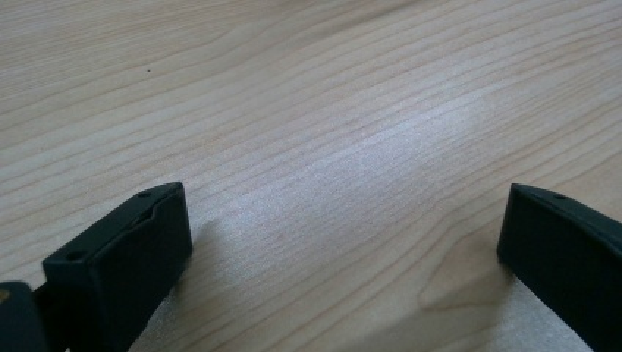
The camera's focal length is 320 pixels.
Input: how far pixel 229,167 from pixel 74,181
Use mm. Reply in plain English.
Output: I'd say 53 mm.
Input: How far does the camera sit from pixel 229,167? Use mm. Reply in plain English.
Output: I'd say 110 mm.
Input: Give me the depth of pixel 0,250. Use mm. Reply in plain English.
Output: The depth is 97 mm.
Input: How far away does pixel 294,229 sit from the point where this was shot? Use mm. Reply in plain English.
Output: Depth: 100 mm.
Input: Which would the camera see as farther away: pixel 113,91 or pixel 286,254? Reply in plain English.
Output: Pixel 113,91 is further.
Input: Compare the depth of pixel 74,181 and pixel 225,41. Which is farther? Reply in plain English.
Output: Pixel 225,41, by depth.
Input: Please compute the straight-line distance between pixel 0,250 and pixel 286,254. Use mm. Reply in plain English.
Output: About 88 mm, straight-line.
